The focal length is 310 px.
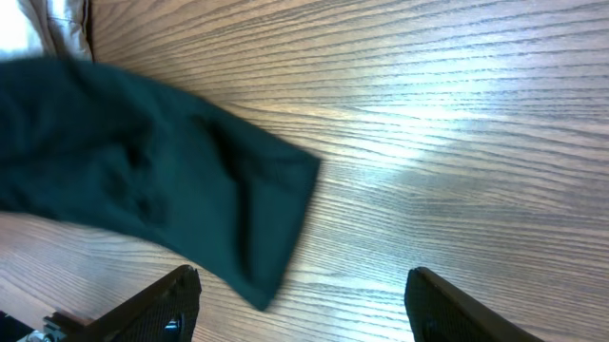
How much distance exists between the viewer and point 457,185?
257 millimetres

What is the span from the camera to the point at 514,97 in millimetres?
235

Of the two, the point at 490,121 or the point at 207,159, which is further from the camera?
the point at 207,159

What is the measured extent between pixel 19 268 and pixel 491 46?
80.2cm

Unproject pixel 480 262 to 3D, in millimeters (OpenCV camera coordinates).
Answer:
(149, 78, 256)

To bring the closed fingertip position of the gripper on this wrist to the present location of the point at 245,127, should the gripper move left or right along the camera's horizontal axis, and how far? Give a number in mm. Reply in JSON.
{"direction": "left", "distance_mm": 61}

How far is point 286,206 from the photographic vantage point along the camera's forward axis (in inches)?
12.68

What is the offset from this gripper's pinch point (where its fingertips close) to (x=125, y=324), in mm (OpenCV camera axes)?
(-34, -5, -36)

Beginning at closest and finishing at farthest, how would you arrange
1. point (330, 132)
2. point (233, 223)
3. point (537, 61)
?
point (537, 61) < point (330, 132) < point (233, 223)

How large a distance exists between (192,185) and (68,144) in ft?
0.57

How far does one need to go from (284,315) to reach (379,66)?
0.28 m

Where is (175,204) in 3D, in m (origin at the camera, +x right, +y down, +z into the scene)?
(-0.146, 0.041, 0.357)

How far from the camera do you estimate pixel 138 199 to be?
38.2cm

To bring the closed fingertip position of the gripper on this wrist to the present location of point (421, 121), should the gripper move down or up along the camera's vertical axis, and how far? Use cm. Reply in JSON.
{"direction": "up", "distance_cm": 7.7}

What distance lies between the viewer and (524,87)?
23.1cm

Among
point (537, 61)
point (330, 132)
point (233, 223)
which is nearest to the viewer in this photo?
point (537, 61)

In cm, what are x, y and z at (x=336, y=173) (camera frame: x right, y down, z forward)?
(3.4, 0.4, 30.0)

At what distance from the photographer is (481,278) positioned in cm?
25.7

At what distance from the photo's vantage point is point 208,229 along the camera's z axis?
34.6 centimetres

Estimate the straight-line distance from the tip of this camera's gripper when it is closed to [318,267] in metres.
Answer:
0.23

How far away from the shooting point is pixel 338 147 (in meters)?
0.30

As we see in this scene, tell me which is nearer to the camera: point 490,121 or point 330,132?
point 490,121

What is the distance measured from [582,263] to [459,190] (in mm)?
99

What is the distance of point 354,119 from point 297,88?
0.07 metres

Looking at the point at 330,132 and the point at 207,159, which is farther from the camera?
the point at 207,159

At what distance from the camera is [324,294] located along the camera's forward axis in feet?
1.04

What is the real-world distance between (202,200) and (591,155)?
0.34 m
